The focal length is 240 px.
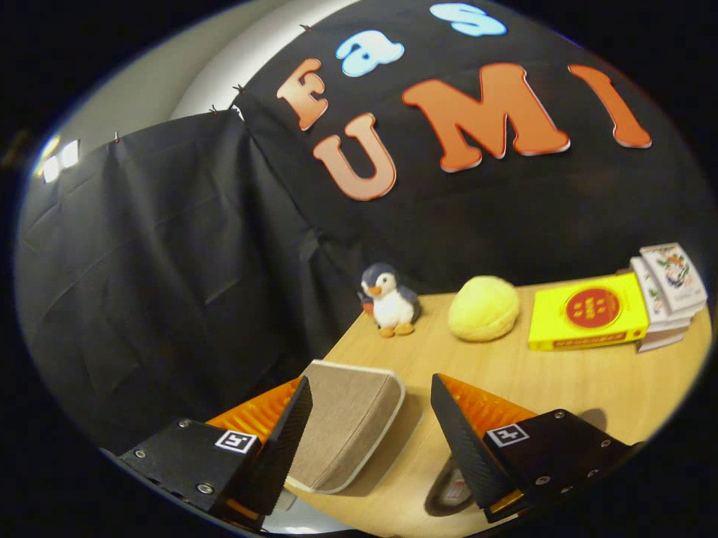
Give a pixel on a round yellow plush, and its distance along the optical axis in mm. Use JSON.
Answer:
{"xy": [482, 308], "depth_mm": 470}

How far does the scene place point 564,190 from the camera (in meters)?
0.428

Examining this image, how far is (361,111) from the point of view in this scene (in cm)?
64.0

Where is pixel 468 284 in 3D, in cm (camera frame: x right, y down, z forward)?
(25.7, 4.0, 53.6)

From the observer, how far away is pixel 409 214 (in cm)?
79.0

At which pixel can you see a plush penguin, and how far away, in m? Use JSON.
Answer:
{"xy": [391, 300], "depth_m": 0.666}

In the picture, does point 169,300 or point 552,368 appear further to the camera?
point 169,300

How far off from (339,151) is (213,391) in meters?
1.122

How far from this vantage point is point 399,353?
1.956 feet

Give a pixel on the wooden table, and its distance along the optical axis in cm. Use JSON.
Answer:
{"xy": [557, 381], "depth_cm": 28.8}

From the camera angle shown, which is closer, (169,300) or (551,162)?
(551,162)

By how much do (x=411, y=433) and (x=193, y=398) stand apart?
78.7 cm

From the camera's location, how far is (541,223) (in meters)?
0.521

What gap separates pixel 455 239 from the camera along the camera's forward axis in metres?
0.734

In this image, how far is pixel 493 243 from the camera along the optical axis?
2.142 feet

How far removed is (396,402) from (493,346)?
28.2 centimetres

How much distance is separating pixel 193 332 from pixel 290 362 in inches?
17.41

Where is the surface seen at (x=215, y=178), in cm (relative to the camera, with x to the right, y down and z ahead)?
(-66.4, -48.2, 92.6)

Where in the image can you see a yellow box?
[588, 311]

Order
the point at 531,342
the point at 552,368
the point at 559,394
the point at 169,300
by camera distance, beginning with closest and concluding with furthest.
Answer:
the point at 559,394, the point at 552,368, the point at 531,342, the point at 169,300

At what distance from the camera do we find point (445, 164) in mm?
603

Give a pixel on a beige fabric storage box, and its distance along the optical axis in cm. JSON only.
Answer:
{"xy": [348, 421], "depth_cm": 27.0}
